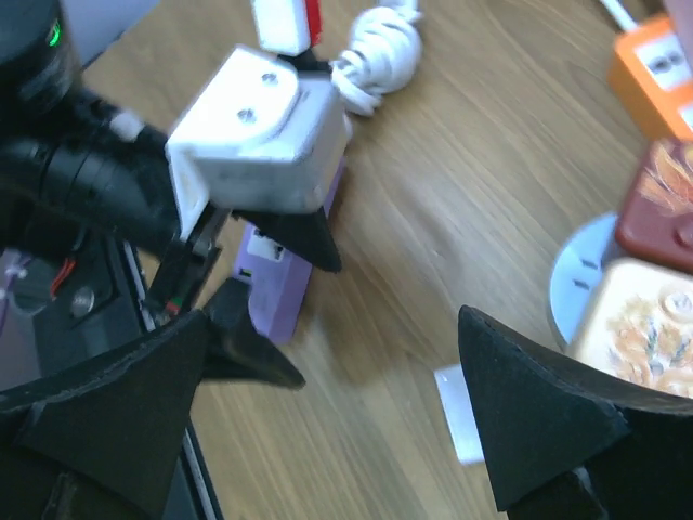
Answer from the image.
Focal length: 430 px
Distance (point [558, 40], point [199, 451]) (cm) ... 40
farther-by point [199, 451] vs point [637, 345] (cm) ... 15
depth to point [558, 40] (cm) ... 30
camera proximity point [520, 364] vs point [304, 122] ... point [520, 364]
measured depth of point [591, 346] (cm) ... 17
